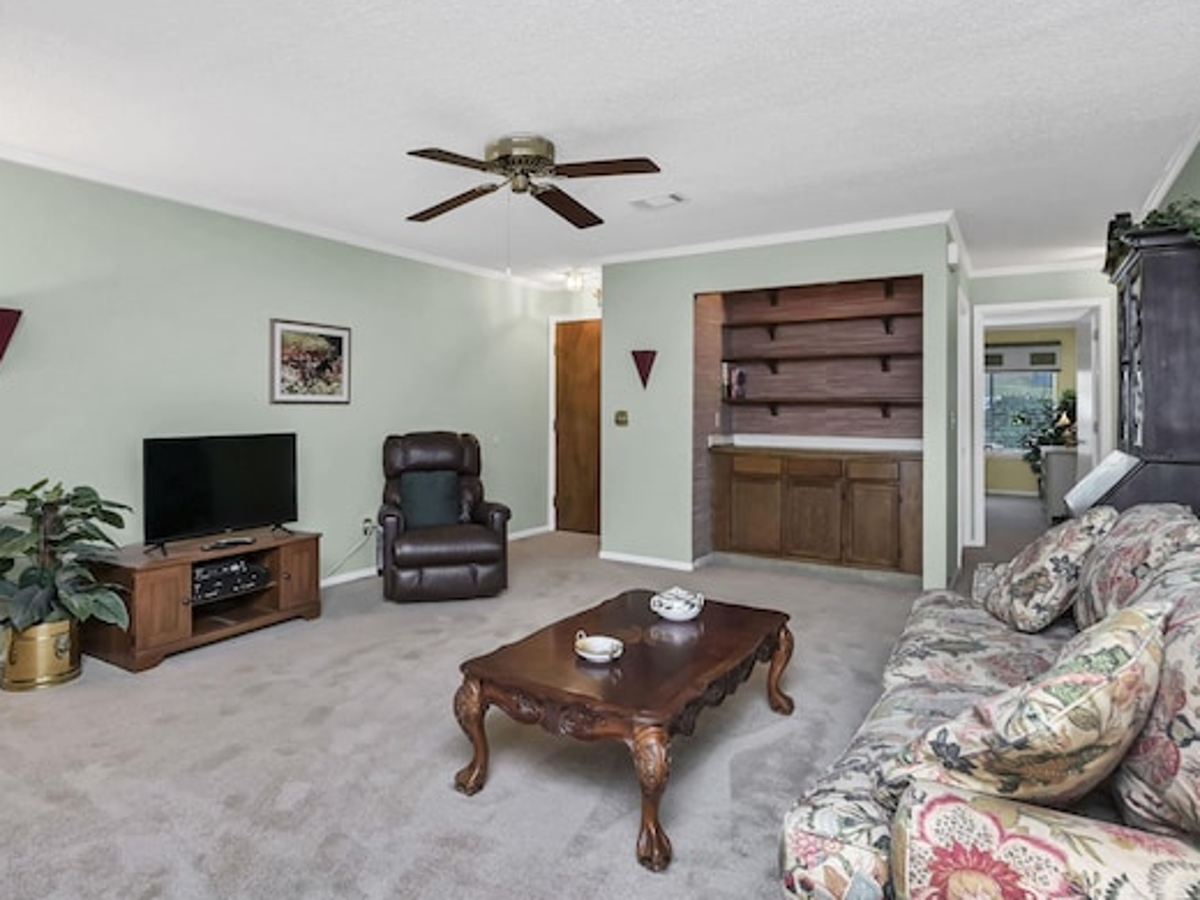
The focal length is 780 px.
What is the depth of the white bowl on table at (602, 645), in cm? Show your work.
Opposite edges: (573, 644), (623, 653)
Real size ~ 16.3 cm
Apparent size = sqrt((623 - 573)**2 + (653 - 644)**2) = 51 px
Distance from the camera = focal length * real size / apparent size = 780 * 16.3 / 51 = 249.3 cm
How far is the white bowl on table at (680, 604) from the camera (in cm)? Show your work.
Opposite edges: (650, 598), (702, 610)
Real size ~ 20.1 cm
Apparent size = sqrt((702 - 650)**2 + (610 - 598)**2) = 53 px
Distance from the camera = focal length * real size / apparent size = 780 * 20.1 / 53 = 295.8 cm
